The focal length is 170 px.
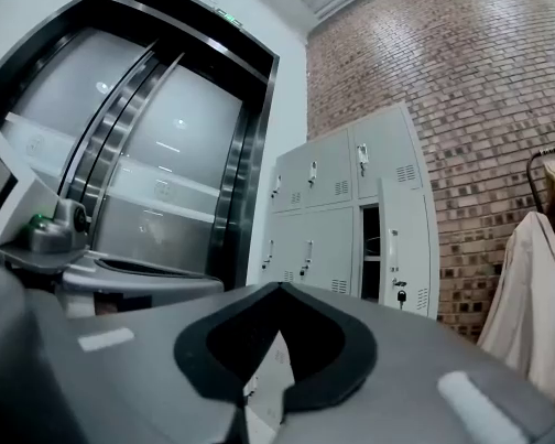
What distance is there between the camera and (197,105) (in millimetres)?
1012

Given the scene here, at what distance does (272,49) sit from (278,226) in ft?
6.83

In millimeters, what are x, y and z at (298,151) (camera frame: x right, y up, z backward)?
(139, 458, -1012)

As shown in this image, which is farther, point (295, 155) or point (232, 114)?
point (232, 114)

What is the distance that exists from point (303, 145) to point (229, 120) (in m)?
0.69

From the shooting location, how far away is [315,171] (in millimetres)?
876

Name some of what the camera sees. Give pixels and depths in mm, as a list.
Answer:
- dark tag [400, 296]: 353 mm

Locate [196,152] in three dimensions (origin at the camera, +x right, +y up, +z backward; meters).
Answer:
(-0.561, 0.463, -1.018)

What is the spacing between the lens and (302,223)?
87.9 cm

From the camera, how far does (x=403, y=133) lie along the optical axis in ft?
1.75

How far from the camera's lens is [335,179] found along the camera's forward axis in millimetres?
771

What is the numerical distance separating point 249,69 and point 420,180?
153.0 centimetres

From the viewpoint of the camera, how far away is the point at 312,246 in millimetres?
803

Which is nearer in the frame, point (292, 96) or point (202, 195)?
point (202, 195)

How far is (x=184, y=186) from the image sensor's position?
965mm

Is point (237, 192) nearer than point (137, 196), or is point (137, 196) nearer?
point (137, 196)

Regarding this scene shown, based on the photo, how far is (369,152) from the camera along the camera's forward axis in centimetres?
65.0

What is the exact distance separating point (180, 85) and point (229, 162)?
737 millimetres
